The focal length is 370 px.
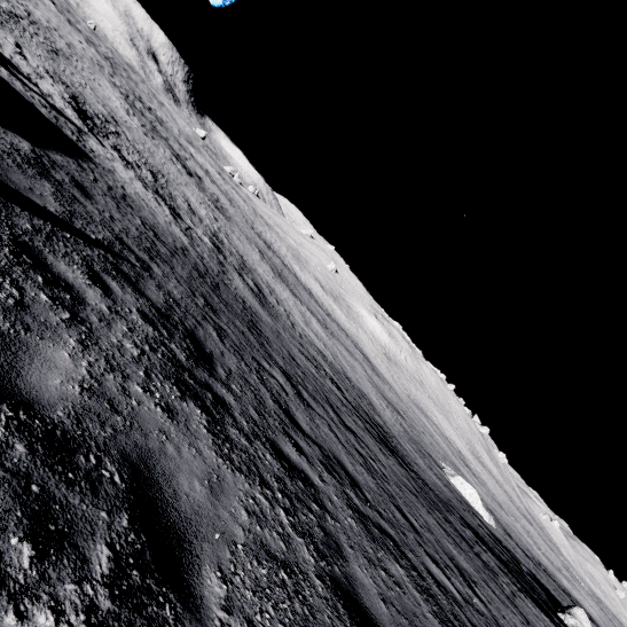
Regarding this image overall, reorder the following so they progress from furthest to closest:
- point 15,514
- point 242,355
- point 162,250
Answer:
1. point 162,250
2. point 242,355
3. point 15,514

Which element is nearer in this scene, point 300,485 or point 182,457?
point 182,457

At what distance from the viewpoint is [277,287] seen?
34202 millimetres

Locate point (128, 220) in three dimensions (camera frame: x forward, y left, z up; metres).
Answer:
(10.93, 5.36, 2.72)

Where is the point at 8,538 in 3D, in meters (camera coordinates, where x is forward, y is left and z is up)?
(1.87, 1.46, -1.08)

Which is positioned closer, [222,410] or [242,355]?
[222,410]

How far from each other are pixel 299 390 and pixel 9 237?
8084 millimetres

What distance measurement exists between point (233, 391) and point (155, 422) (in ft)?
8.44

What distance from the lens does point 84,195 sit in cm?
897

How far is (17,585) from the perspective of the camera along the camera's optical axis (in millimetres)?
1750

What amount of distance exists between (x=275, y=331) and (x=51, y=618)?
16.5m

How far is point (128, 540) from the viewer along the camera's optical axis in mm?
2376

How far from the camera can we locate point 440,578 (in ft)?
23.5

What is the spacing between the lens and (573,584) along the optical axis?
63006mm

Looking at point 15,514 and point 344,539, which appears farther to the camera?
point 344,539

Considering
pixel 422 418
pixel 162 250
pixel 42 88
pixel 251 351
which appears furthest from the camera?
pixel 422 418

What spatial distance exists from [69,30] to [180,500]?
65.4m

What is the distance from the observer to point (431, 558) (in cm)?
779

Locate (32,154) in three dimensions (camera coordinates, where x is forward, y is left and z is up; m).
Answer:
(8.19, 6.06, 3.46)

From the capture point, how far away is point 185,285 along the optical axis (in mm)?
9882

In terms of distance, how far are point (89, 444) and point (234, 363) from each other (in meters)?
4.86

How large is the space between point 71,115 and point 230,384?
19338 mm

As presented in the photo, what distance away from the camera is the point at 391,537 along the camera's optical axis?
22.1 feet
